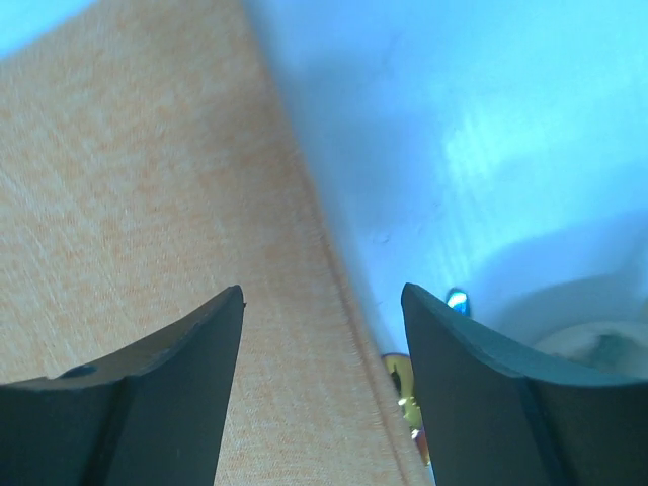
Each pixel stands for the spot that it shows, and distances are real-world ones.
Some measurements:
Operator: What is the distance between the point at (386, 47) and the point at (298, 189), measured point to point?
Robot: I'd say 2.9 in.
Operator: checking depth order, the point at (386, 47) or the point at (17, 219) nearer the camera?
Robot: Should be the point at (386, 47).
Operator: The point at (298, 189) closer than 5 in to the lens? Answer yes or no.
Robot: No
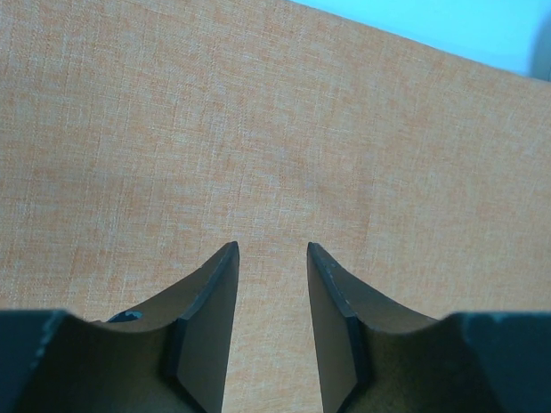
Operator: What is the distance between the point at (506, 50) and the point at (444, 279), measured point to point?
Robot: I'd say 12.2 in.
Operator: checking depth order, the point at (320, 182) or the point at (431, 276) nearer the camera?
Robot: Should be the point at (320, 182).
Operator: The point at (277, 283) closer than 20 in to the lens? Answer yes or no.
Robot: Yes
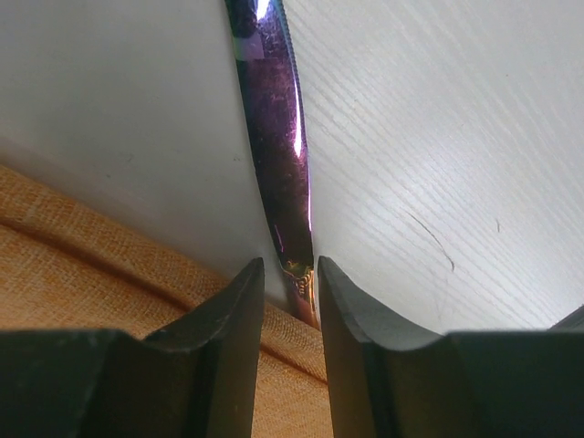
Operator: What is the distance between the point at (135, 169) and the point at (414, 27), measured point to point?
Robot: I'd say 4.2 in.
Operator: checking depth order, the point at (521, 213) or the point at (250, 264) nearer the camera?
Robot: Should be the point at (250, 264).
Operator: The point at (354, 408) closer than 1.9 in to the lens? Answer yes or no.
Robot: No
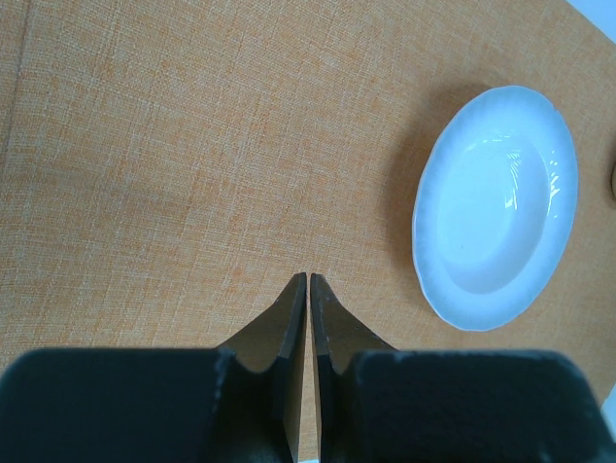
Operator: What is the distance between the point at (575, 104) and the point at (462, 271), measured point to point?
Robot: I'd say 8.7 in.
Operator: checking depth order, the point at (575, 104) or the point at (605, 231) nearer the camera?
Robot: Should be the point at (575, 104).
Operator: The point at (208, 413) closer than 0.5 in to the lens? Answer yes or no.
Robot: No
